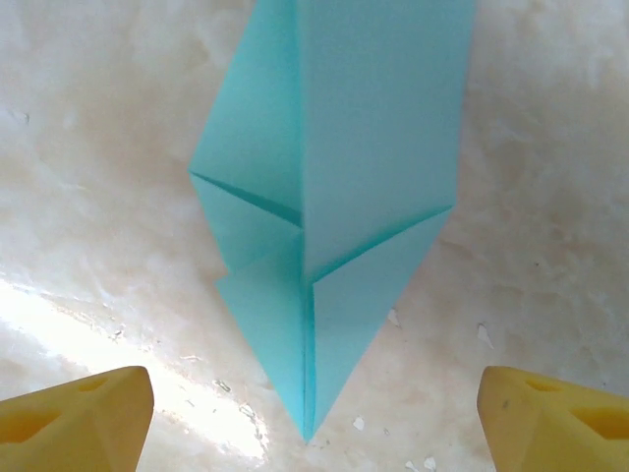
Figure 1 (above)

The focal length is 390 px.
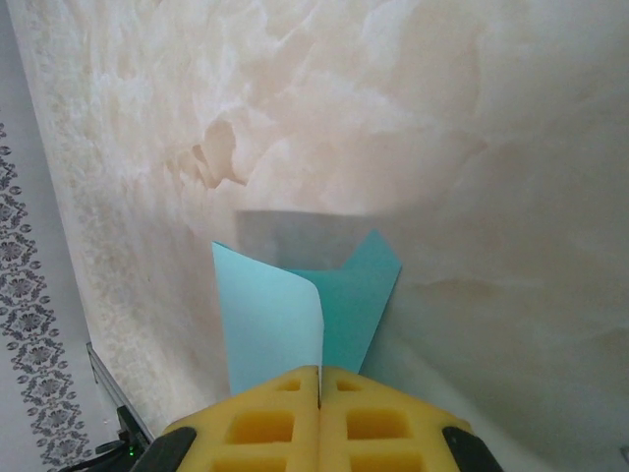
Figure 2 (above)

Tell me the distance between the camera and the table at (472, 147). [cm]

8.0 centimetres

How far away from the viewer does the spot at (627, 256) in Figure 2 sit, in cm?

6.4 centimetres

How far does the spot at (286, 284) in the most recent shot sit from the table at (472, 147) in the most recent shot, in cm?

5.6 centimetres

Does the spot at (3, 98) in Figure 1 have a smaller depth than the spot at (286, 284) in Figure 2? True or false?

false

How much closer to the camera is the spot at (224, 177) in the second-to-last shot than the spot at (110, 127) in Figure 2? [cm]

10.5 centimetres

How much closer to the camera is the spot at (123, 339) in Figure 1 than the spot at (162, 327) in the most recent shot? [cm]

12.2 centimetres

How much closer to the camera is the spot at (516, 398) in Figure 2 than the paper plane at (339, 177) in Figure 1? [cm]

8.7 centimetres

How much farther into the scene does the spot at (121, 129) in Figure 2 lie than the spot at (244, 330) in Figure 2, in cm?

12.6 centimetres

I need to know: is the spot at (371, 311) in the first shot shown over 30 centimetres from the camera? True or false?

false

